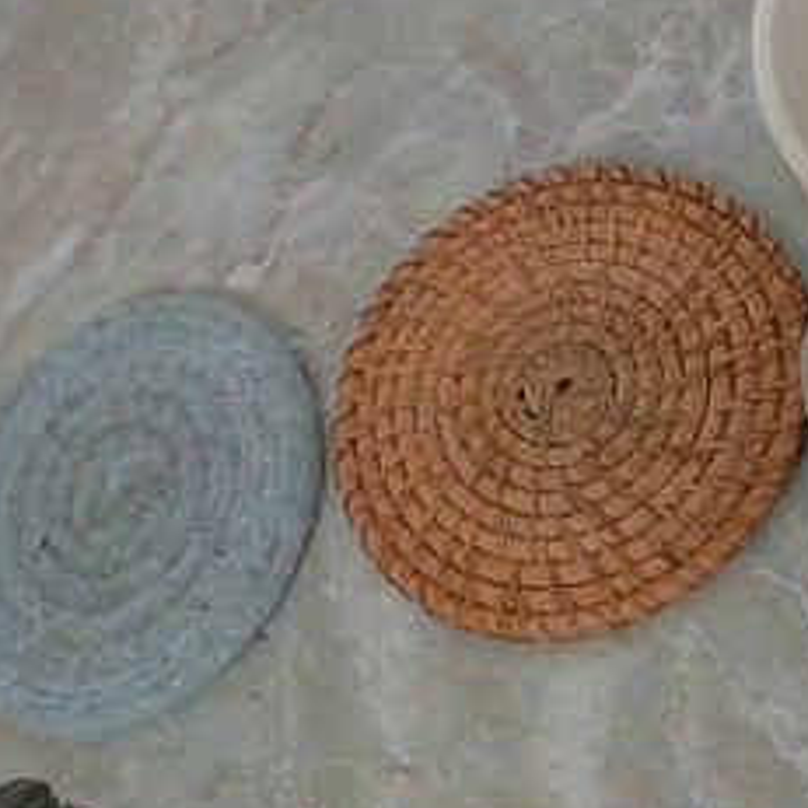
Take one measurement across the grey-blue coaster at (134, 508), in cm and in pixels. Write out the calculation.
Physical size ≈ 11.0 cm
Edge pixels: (9, 719), (263, 312)
Size in pixels = √((263 - 9)² + (719 - 312)²) = 480 px
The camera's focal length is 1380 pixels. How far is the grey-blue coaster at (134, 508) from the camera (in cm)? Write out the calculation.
Distance from the camera = focal length × physical size / size in pixels = 1380 × 11.0 / 480 = 31.6 cm
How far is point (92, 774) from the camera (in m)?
0.302
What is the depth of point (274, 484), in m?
0.307
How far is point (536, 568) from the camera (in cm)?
27.3
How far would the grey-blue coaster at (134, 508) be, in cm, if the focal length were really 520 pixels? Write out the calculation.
Distance from the camera = focal length × physical size / size in pixels = 520 × 11.0 / 480 = 11.9 cm
